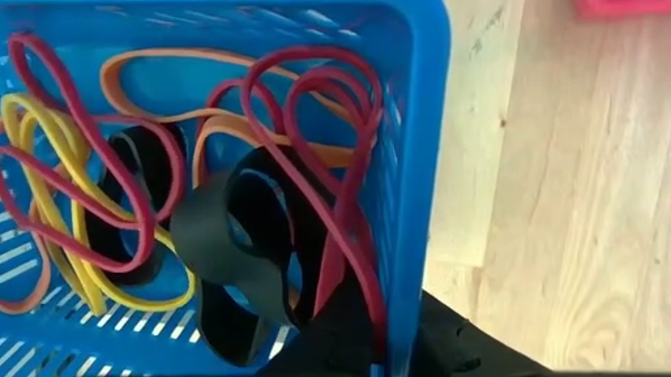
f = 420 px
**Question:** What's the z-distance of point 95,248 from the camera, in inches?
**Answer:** 7.3 in.

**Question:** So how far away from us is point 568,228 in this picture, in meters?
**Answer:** 0.261 m.

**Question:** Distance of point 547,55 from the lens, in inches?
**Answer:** 10.0 in.

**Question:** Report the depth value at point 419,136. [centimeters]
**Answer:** 6.9 cm.

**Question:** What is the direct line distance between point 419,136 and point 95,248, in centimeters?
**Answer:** 17.2 cm.

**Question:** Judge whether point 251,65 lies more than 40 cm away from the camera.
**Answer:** No.

